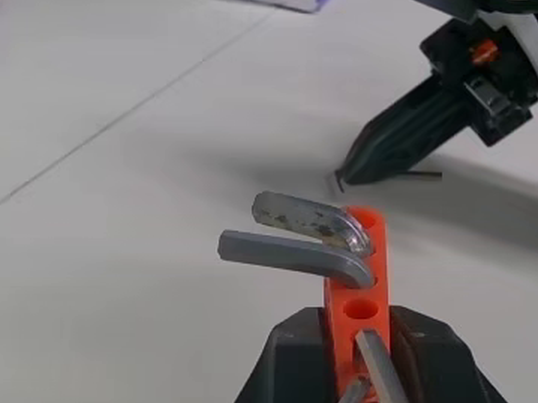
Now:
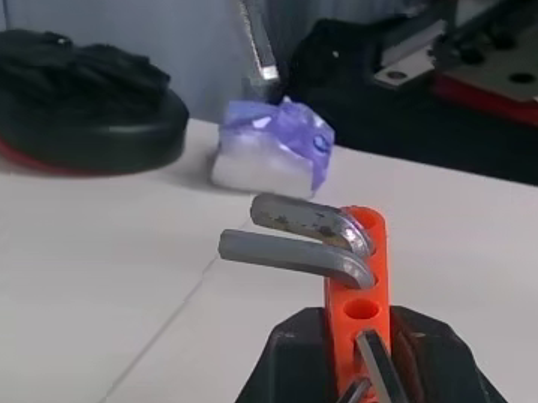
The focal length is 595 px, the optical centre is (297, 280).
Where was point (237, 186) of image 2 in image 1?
out of view
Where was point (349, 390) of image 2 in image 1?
on the gripper
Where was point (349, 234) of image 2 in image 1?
moved
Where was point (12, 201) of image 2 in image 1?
out of view
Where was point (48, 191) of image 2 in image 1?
out of view
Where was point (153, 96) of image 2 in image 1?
out of view
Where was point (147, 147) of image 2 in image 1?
out of view
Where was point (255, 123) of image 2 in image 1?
out of view
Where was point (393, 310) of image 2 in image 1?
on the gripper
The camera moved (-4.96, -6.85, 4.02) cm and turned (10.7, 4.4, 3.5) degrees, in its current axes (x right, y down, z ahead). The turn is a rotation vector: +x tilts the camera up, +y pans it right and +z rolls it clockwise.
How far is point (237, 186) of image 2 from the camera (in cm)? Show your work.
Same point in image 1: out of view, so can't triangulate
Depth by eye ≈ 53.9 cm
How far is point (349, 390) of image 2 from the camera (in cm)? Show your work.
Same point in image 1: it moves with the camera, so can't triangulate
Depth by eye ≈ 7.2 cm
